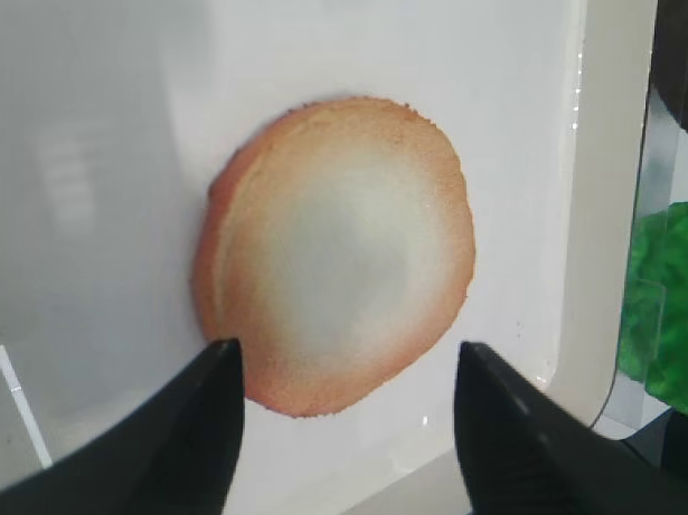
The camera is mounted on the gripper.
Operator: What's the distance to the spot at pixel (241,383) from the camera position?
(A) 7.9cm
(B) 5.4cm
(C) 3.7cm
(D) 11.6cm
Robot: D
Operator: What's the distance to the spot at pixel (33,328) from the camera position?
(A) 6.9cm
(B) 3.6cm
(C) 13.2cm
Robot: C
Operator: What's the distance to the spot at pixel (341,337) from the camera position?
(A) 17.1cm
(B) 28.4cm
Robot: A
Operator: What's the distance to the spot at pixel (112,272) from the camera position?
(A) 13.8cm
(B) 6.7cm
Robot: A
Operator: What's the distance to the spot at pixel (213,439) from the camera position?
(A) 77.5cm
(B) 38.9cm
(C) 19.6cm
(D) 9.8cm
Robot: D
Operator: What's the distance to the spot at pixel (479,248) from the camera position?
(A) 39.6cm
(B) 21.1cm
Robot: B
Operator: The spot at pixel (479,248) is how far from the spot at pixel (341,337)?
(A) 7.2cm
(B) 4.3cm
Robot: A
